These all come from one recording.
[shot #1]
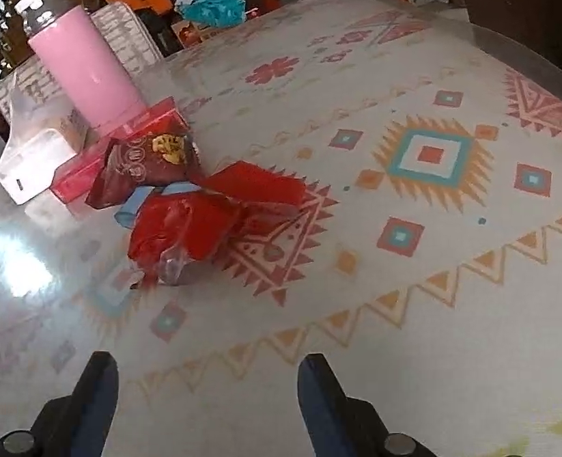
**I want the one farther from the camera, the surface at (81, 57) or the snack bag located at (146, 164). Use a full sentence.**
Between the surface at (81, 57) and the snack bag located at (146, 164), the one lying at greater depth is the surface at (81, 57).

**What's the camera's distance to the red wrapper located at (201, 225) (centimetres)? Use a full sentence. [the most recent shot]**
The red wrapper located at (201, 225) appears at a camera distance of 20.5 centimeters.

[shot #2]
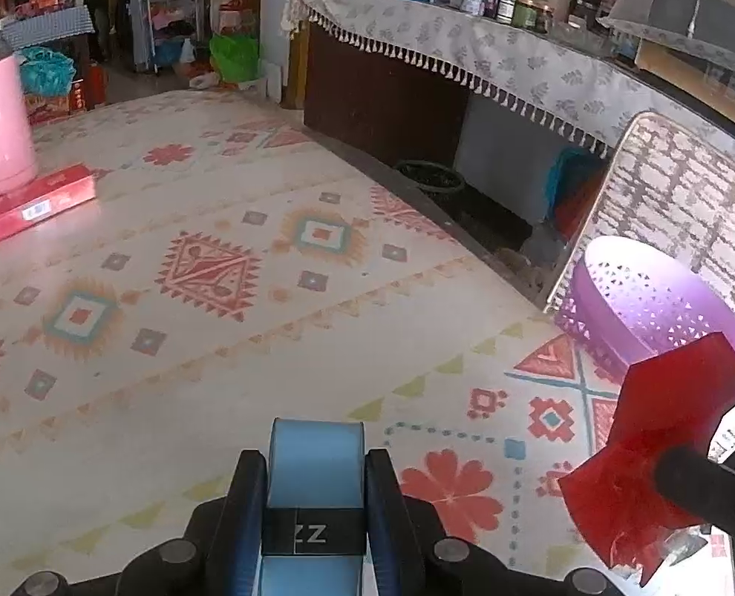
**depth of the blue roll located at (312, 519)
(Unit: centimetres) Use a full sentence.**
The picture puts the blue roll located at (312, 519) at a depth of 10.1 centimeters.

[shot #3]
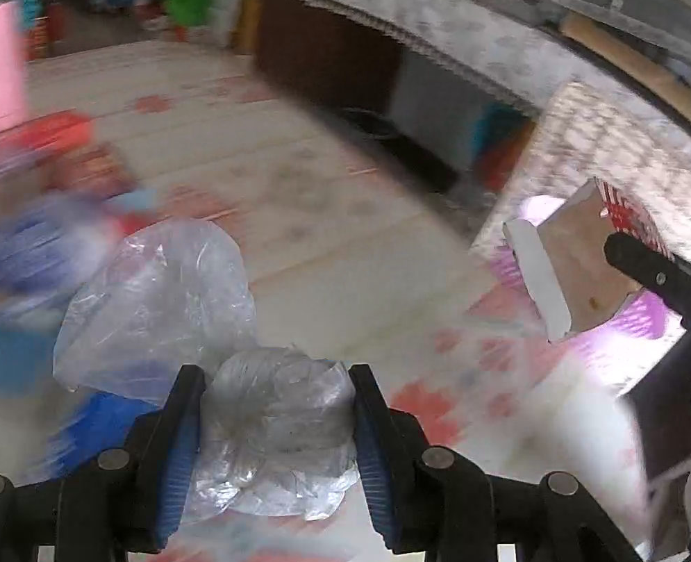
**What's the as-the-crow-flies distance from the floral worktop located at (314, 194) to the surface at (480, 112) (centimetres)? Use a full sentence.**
From the floral worktop located at (314, 194) to the surface at (480, 112) it is 121.3 centimeters.

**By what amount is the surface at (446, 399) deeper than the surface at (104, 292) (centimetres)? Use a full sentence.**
Depth-wise, the surface at (446, 399) exceeds the surface at (104, 292) by 13.5 centimeters.

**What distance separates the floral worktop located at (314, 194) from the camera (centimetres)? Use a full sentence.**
The floral worktop located at (314, 194) is at a depth of 36.6 centimeters.

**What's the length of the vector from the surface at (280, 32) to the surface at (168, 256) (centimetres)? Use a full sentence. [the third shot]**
Taking depth into account, the surface at (280, 32) and the surface at (168, 256) are 163.7 centimeters apart.

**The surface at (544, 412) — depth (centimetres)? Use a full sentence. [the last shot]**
The estimated depth of the surface at (544, 412) from the camera is 27.1 centimeters.

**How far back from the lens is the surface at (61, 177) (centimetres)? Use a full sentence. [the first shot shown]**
The camera is separated from the surface at (61, 177) by 34.0 centimeters.

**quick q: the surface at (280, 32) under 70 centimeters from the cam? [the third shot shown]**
nope

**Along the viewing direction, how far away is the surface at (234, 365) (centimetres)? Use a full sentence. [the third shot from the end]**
Looking through the camera, the surface at (234, 365) is about 16.1 centimeters away.

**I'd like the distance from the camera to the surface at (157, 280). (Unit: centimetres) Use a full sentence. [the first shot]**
Along the camera's viewing axis, the surface at (157, 280) is 21.7 centimeters out.

